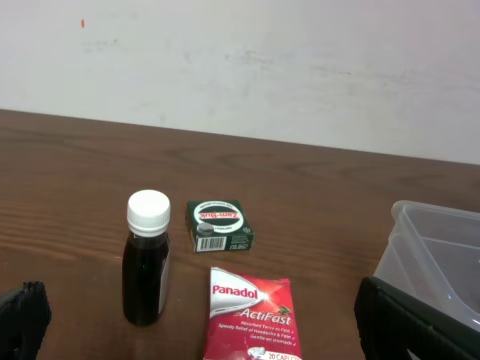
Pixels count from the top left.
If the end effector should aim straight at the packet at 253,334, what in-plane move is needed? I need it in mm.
Right: 43 mm and down: 130 mm

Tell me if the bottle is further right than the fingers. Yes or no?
No

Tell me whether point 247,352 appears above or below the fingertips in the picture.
Below

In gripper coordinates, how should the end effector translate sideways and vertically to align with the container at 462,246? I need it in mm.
Right: 256 mm and down: 119 mm

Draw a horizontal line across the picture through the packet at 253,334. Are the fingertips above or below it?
Above

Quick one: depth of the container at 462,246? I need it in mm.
306 mm

